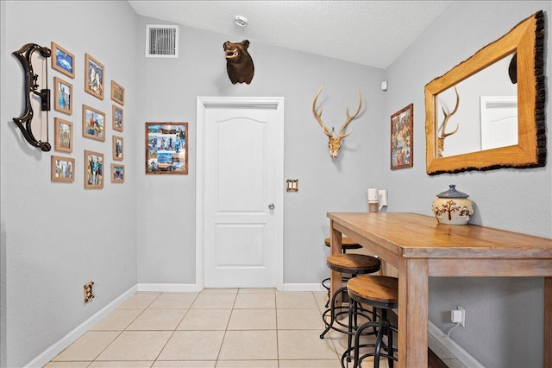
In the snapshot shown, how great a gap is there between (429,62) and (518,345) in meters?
2.03

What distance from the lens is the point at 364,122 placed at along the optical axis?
341 centimetres

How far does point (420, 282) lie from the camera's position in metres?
1.15

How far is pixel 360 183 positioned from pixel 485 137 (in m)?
1.70

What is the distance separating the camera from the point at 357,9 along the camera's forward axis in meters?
2.46

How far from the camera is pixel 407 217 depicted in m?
2.31

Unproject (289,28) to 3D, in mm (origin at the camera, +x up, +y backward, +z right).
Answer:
(1528, -2963, 132)

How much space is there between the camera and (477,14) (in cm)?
185

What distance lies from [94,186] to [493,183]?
285 centimetres

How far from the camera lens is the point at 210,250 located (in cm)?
343

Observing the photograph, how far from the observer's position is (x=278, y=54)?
11.0 feet

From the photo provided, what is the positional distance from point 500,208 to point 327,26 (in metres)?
2.12

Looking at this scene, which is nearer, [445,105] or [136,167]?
[445,105]

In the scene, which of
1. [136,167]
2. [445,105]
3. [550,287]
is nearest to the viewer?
[550,287]

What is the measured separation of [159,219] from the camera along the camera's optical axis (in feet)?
10.9

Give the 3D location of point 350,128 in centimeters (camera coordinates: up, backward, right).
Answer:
(63, -338, 84)

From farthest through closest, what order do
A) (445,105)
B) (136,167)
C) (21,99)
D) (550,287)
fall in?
(136,167)
(445,105)
(21,99)
(550,287)

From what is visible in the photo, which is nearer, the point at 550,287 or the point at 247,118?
the point at 550,287

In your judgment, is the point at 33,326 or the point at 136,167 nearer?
the point at 33,326

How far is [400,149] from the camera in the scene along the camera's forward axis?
2.94 m

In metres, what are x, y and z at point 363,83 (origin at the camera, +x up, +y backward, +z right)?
(1.14, -3.40, 0.99)

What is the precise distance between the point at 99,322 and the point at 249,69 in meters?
2.71

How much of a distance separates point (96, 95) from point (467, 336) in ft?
10.7
